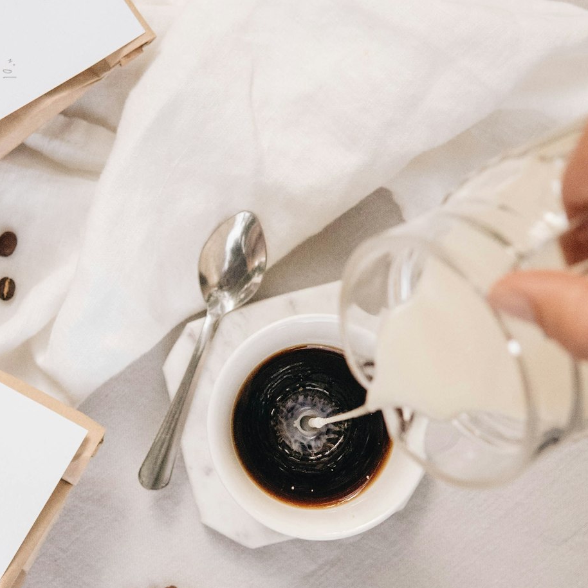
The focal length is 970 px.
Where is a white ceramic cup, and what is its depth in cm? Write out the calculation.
Location: (268, 505)
Edge pixels: (238, 347), (352, 532)
Apparent size = sqrt((352 - 238)^2 + (532 - 347)^2) = 217 px
Actual size: about 8.8 cm
Depth = focal length * actual size / apparent size = 970 * 8.8 / 217 = 39.3 cm
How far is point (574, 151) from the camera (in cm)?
31.1
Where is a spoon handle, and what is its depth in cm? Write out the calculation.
Location: (175, 417)
Edge pixels: (148, 489), (212, 313)
Apparent size = sqrt((212 - 148)^2 + (489 - 313)^2) = 187 px
Actual size: about 8.2 cm
Depth = focal length * actual size / apparent size = 970 * 8.2 / 187 = 42.5 cm
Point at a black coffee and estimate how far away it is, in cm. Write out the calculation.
Location: (293, 437)
Edge pixels: (267, 359), (347, 498)
Apparent size = sqrt((347 - 267)^2 + (498 - 359)^2) = 160 px
Actual size: about 7.0 cm
Depth = focal length * actual size / apparent size = 970 * 7.0 / 160 = 42.4 cm
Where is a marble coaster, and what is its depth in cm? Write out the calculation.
Location: (196, 419)
Edge pixels: (204, 523), (253, 303)
Apparent size = sqrt((253 - 204)^2 + (523 - 303)^2) = 225 px
Actual size: about 9.9 cm
Depth = focal length * actual size / apparent size = 970 * 9.9 / 225 = 42.7 cm
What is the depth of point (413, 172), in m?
0.434
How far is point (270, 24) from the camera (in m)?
0.413
